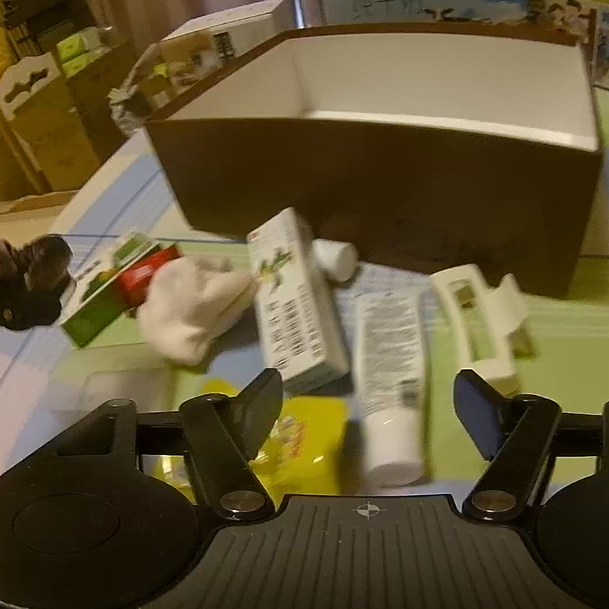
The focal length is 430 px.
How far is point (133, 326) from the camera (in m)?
0.309
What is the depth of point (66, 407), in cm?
25.6
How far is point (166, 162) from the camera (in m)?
0.326
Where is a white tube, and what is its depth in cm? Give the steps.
Position in the image: (389, 371)
Opposite edges: (356, 389), (426, 389)
Span in pixels = 426 - 356 = 70 px
True span ~ 3.8 cm
Depth = focal length * true span / span in pixels = 430 * 3.8 / 70 = 23.3 cm
